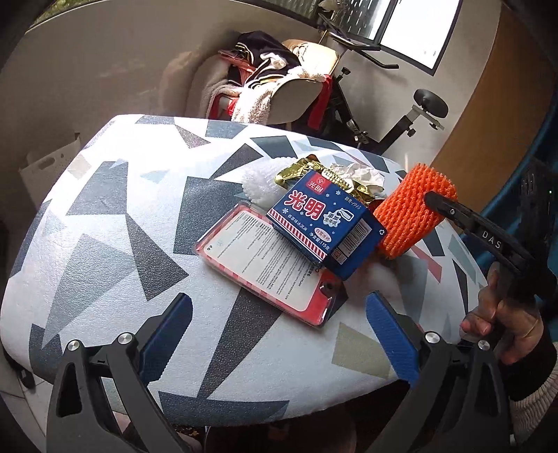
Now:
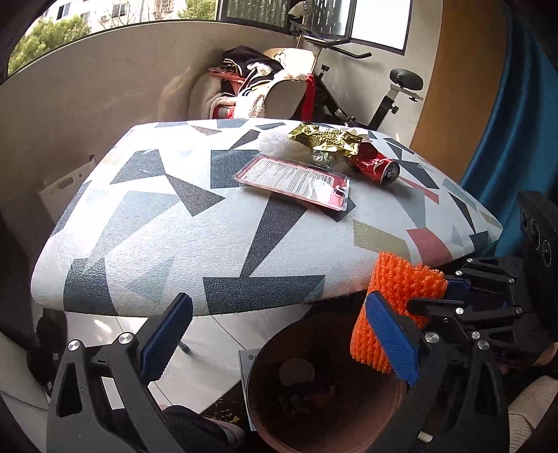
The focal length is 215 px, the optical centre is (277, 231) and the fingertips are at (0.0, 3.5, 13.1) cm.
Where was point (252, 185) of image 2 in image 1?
[215, 266]
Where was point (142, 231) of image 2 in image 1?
[93, 310]
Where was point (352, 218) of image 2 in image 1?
[339, 320]
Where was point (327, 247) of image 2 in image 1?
[298, 367]
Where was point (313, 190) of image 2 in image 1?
[292, 285]
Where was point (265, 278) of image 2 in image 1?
[224, 401]
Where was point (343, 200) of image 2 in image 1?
[326, 305]
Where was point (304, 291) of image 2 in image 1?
[264, 415]
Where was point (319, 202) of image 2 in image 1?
[294, 309]
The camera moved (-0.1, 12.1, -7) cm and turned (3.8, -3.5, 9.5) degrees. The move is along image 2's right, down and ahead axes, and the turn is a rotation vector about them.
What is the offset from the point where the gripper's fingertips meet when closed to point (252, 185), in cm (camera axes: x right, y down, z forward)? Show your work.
Same point in image 1: (215, 266)
Lens distortion: small
Without the rotation = (215, 266) rotated by (-3.8, 3.5, -9.5) degrees = (236, 289)
Disparity in y = 289 - 185 = 104 px
Pixels from centre = 289 - 231 = 58 px
Depth = (focal length * move down - pixels from centre * move ahead) / disparity = (215 * 12.1 - 58 * (-7)) / 104 = (2601.5 - (-406)) / 104 = 3007.5 / 104 = 28.9 cm
Right of the camera = (x - centre x) * depth / focal length = (252 - 277) * 28.9 / 215 = -3.4 cm
Down from the camera = (y - centre y) * depth / focal length = (185 - 231) * 28.9 / 215 = -6.2 cm
Offset = (right, down, depth) - fingertips = (-3.4, -6.2, 28.9) - (0.0, 3.5, 13.1) = (-3.4, -9.7, 15.8) cm
Between the fingers? no
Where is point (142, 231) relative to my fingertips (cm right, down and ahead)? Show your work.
Same point in image 1: (93, 310)
Lens distortion: too large to triangulate
Estimated depth ≈ 22.3 cm
Right of the camera ≈ -16.3 cm
Down from the camera ≈ 0.0 cm
Offset = (right, down, depth) - fingertips = (-16.3, 0.0, 22.3) - (0.0, 3.5, 13.1) = (-16.3, -3.5, 9.2) cm
Between the fingers? no
